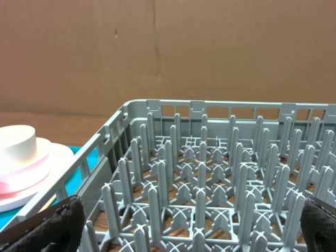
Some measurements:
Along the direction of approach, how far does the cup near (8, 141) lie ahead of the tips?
224mm.
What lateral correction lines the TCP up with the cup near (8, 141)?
Left: 277mm.
